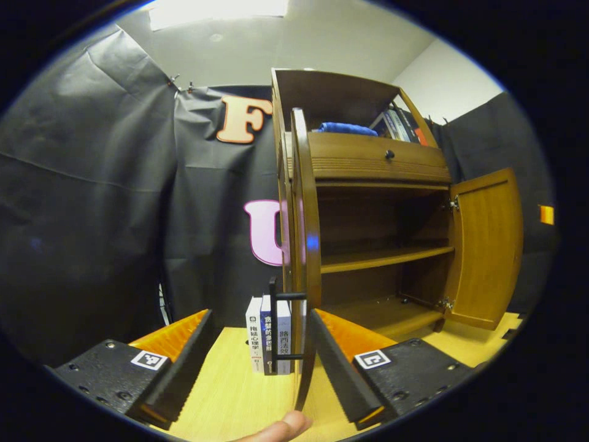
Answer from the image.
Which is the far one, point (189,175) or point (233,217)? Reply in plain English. Point (233,217), I'd say.
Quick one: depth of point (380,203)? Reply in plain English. Depth: 76.2 cm.
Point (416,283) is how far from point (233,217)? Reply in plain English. Approximately 78.1 cm.
